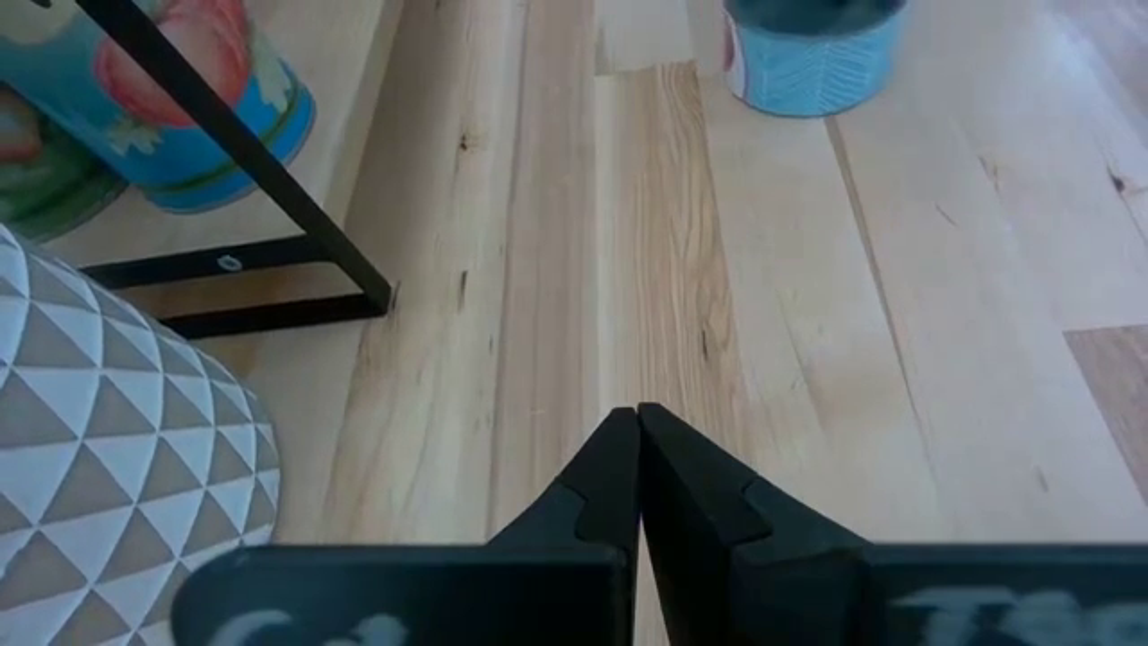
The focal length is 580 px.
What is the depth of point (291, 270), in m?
0.214
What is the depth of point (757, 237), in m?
0.198
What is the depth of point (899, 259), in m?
0.183
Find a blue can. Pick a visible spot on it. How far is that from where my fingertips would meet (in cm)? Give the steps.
Where the fingertips would meet: at (633, 431), depth: about 11.0 cm
Blue can: at (811, 47), depth: about 20.5 cm
Ahead = object depth - fingertip depth = 20.5 - 11.0 = 9.5 cm
Right of the fingertips: about 7.3 cm
Down from the fingertips: about -11.9 cm
Distance = sqrt(ahead^2 + right^2 + down^2) = sqrt(9.5^2 + 7.3^2 + (-11.9)^2) = 16.9 cm
